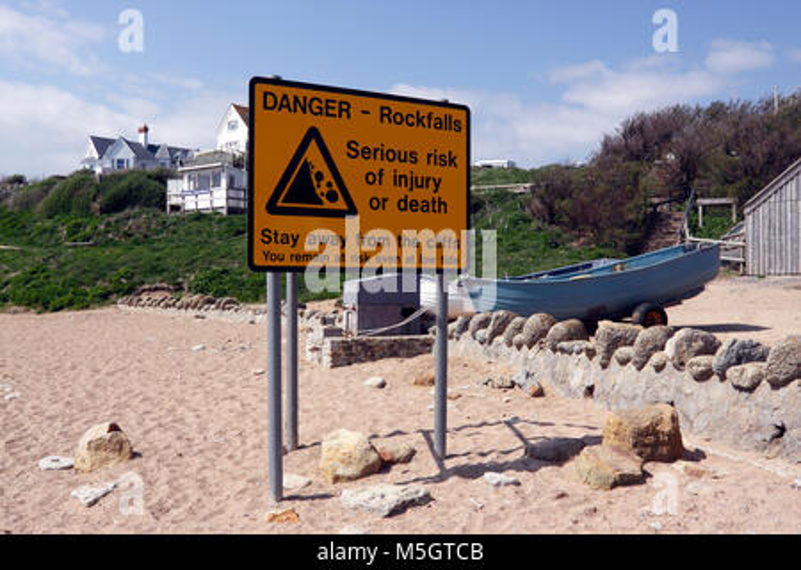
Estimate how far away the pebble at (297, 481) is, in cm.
446.1
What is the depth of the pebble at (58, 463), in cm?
503.9
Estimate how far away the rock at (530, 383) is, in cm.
674.6
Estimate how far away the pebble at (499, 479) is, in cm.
418.0
